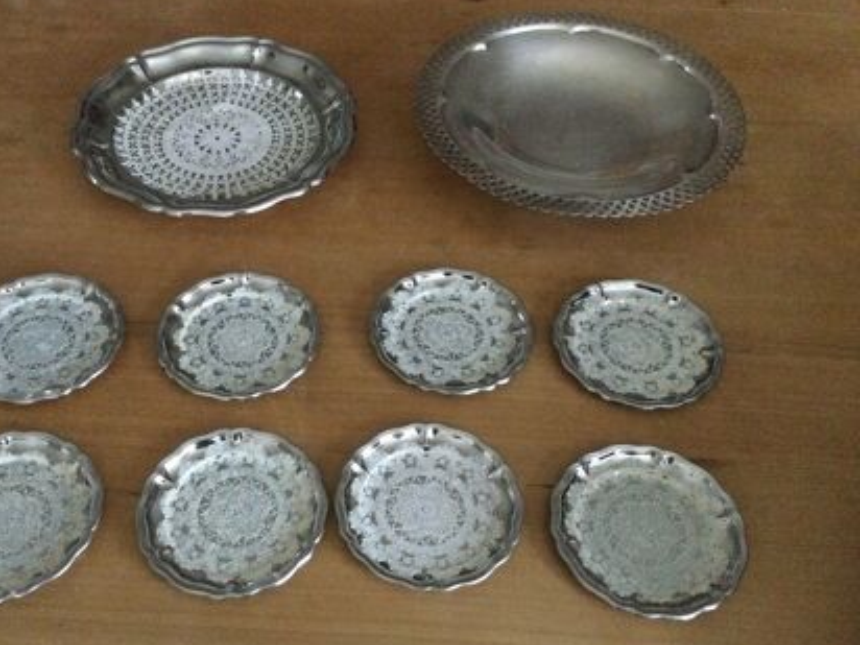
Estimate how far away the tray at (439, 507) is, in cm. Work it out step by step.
Endpoints: (334, 506), (522, 506)
Physical size ~ 10.3 cm
Size in the image = 522 - 334 = 188 px
Focal length ~ 900 px
Distance from the camera = focal length * physical size / size in the image = 900 * 10.3 / 188 = 49.3 cm
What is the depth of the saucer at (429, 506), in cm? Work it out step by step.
Endpoints: (334, 506), (523, 507)
Physical size ~ 10.4 cm
Size in the image = sqrt((523 - 334)**2 + (507 - 506)**2) = 189 px
Distance from the camera = focal length * physical size / size in the image = 900 * 10.4 / 189 = 49.5 cm
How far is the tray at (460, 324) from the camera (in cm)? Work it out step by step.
Endpoints: (370, 332), (532, 332)
Physical size ~ 10.2 cm
Size in the image = 532 - 370 = 162 px
Distance from the camera = focal length * physical size / size in the image = 900 * 10.2 / 162 = 56.7 cm
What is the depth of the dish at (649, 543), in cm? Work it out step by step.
Endpoints: (549, 529), (745, 529)
Physical size ~ 10.6 cm
Size in the image = 745 - 549 = 196 px
Distance from the camera = focal length * physical size / size in the image = 900 * 10.6 / 196 = 48.7 cm
